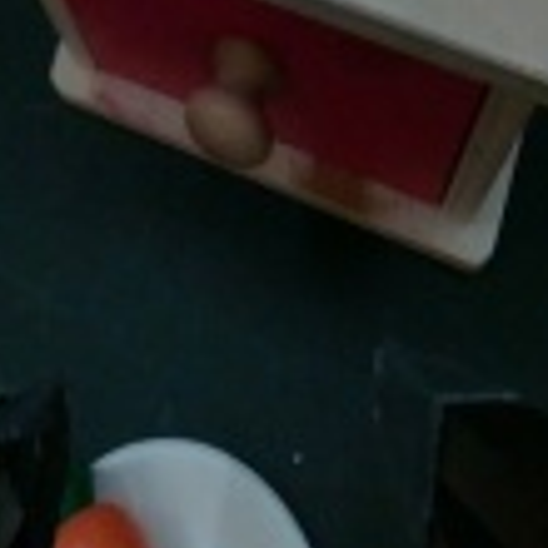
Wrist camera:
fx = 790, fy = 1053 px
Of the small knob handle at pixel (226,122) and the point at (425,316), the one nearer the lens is the small knob handle at pixel (226,122).
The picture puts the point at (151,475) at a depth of 24.4 cm.
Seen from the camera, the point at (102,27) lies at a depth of 22.8 cm.
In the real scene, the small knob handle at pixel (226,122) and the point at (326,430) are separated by 8.7 cm, point to point.
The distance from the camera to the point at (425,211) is 25.2 cm.
